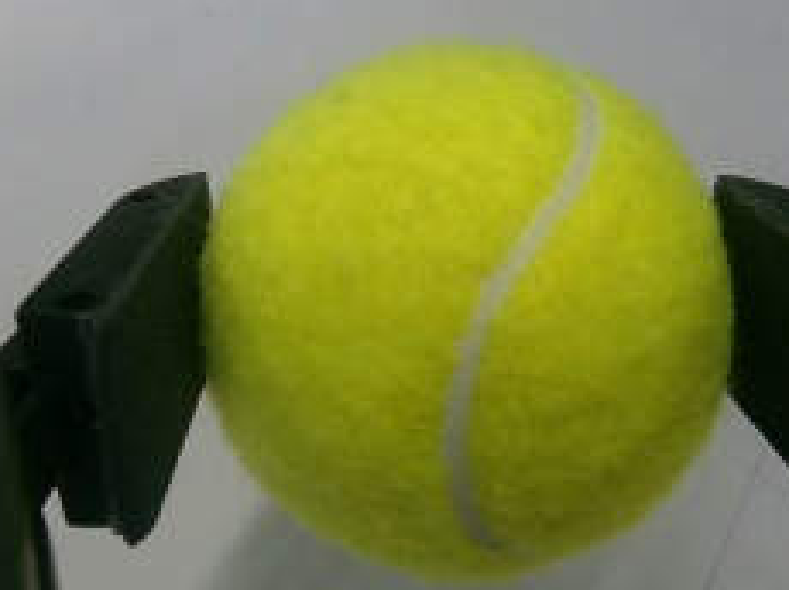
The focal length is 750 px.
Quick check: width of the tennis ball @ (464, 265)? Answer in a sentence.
The true width of the tennis ball @ (464, 265) is 2.5 inches.

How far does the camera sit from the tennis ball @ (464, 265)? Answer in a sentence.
The distance between the lens and the tennis ball @ (464, 265) is 3.1 inches.

